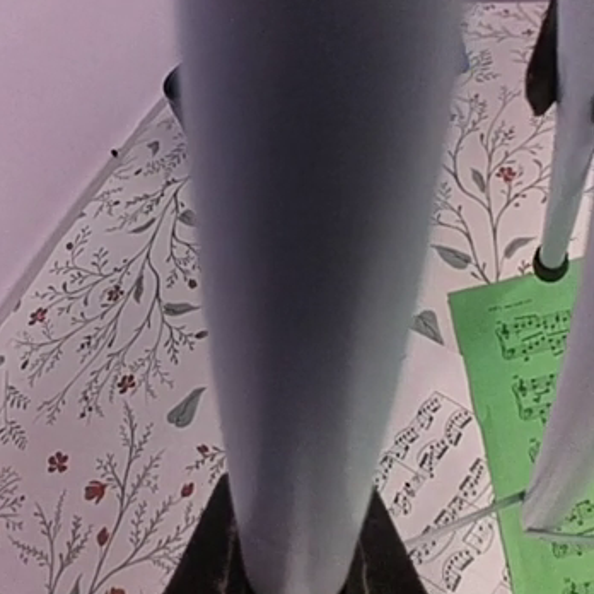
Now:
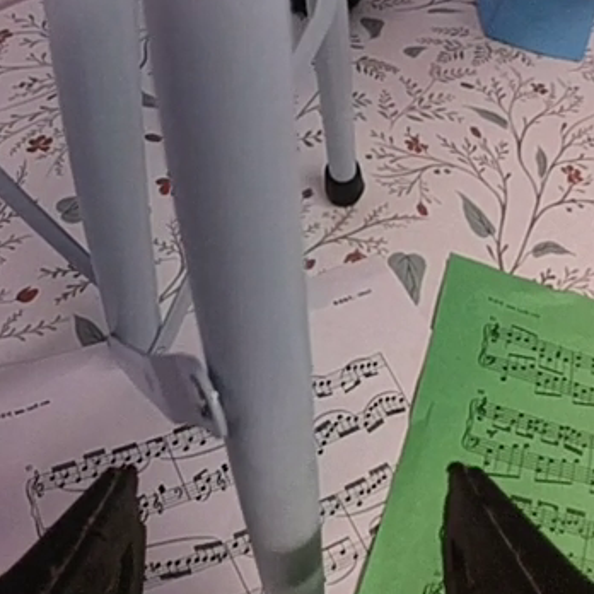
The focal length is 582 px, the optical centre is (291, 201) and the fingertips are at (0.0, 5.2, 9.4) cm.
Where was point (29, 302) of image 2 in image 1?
[192, 494]
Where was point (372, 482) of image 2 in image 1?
[475, 475]
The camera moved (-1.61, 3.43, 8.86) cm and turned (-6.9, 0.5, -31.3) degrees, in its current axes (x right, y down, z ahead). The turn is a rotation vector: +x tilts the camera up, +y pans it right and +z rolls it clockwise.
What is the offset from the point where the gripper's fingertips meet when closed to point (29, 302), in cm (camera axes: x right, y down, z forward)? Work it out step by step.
Same point in image 1: (192, 494)
Lens distortion: too large to triangulate
Estimated depth ≈ 23.4 cm
Right of the camera ≈ -11.4 cm
Down from the camera ≈ 4.4 cm
From the fingertips = (right, down, depth) − fingertips = (-11.4, 4.4, 23.4) − (0.0, 5.2, 9.4) = (-11.4, -0.8, 14.0) cm
Between the fingers? no
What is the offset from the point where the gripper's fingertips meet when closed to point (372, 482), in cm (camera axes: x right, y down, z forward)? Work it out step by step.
Same point in image 1: (475, 475)
Lens distortion: too large to triangulate
Estimated depth ≈ 20.2 cm
Right of the camera ≈ 3.1 cm
Down from the camera ≈ 10.6 cm
From the fingertips = (right, down, depth) − fingertips = (3.1, 10.6, 20.2) − (0.0, 5.2, 9.4) = (3.1, 5.4, 10.8) cm
Between the fingers? no
